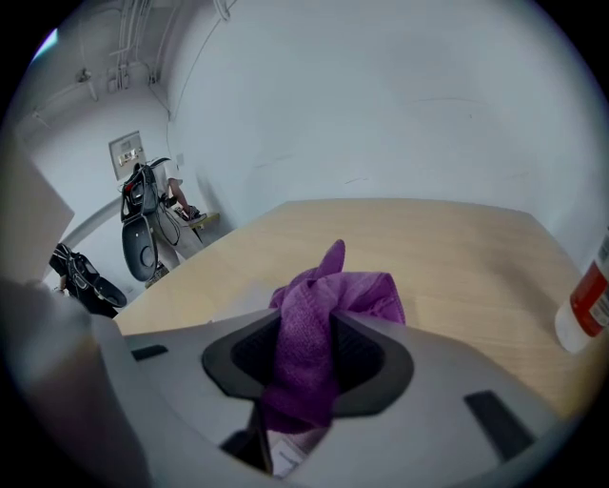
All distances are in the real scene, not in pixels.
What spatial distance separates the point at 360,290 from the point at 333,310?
0.104 ft

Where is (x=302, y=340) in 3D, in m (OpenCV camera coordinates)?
(-0.003, 0.062, 0.078)

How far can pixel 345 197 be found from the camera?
0.538m

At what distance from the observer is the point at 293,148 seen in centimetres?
55.9

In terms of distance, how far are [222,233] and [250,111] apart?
1451mm

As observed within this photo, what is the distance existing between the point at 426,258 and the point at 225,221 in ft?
5.418

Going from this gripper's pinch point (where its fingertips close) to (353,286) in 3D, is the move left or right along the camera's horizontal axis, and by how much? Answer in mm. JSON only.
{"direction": "right", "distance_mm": 47}

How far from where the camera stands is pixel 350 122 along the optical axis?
383 mm

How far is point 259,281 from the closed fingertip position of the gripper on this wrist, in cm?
15.9

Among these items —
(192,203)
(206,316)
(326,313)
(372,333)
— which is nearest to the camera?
(372,333)

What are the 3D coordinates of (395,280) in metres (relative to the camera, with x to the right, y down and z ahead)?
(0.123, 0.056, 0.177)

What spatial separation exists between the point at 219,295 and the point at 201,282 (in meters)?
0.093

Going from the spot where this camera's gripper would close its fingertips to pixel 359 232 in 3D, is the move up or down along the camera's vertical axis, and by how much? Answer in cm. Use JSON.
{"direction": "up", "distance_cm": 7.1}

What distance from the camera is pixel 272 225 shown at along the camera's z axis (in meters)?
0.469

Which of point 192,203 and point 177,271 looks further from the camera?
point 192,203

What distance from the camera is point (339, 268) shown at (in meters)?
0.132

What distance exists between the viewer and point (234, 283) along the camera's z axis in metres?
0.253

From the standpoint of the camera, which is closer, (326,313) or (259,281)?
(326,313)

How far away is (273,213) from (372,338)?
59.0 cm

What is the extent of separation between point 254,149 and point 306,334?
872 mm

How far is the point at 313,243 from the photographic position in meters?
0.311

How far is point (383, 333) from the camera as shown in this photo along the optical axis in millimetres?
63

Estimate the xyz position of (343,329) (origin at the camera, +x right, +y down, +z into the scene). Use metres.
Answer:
(0.023, 0.056, 0.081)

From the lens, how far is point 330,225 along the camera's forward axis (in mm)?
365

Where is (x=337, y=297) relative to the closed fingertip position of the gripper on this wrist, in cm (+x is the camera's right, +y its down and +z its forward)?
(3.1, -0.7, 0.3)

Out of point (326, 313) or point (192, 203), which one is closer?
point (326, 313)

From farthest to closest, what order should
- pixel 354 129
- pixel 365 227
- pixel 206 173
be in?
pixel 206 173
pixel 354 129
pixel 365 227
